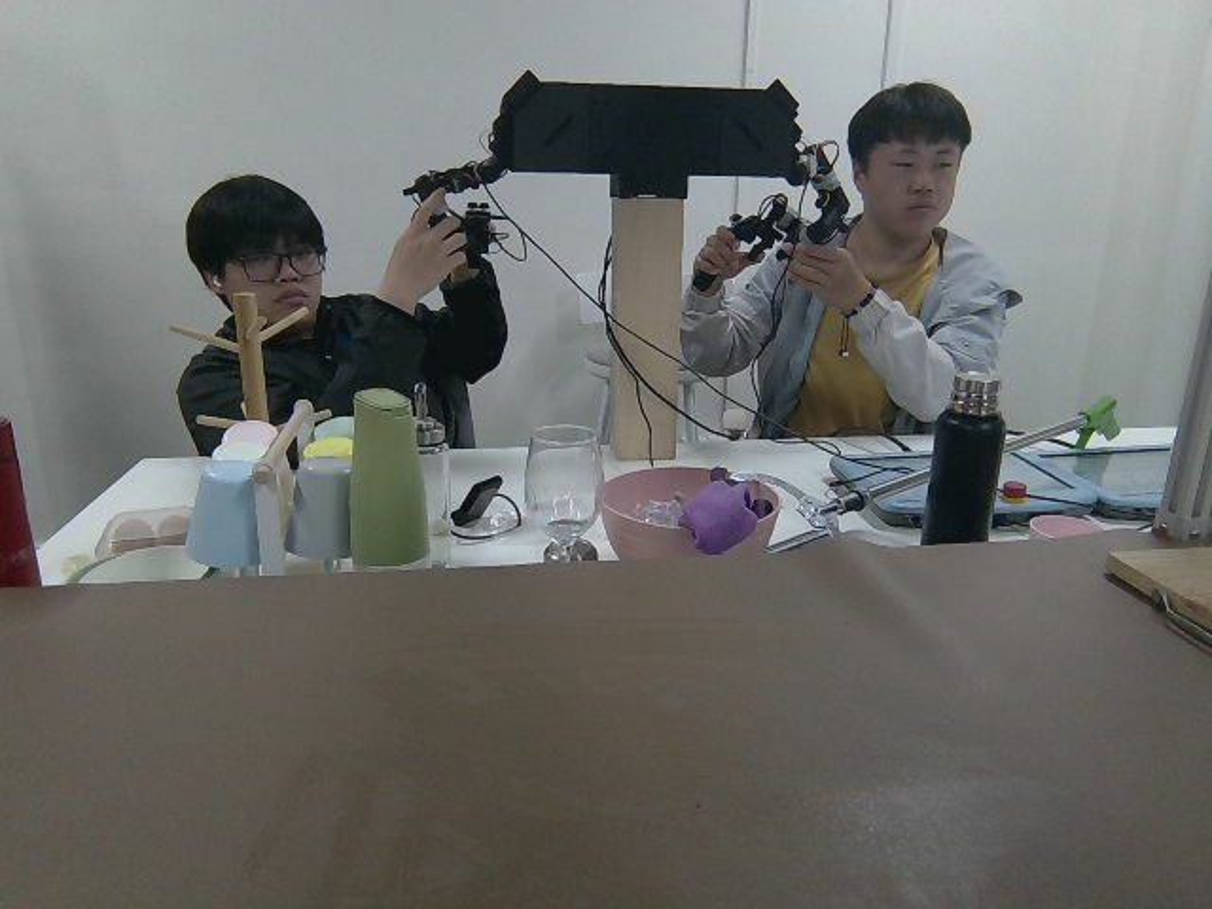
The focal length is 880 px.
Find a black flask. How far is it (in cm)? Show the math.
Pixel: (970, 430)
Edges: (933, 456), (998, 465)
Apparent size = √((998 − 933)² + (465 − 456)²) = 66 px
Real size ≈ 6.6 cm
Distance = focal length × real size / apparent size = 880 × 6.6 / 66 = 88.0 cm
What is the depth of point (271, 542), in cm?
78.9
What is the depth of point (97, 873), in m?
0.414
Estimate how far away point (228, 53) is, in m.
2.255
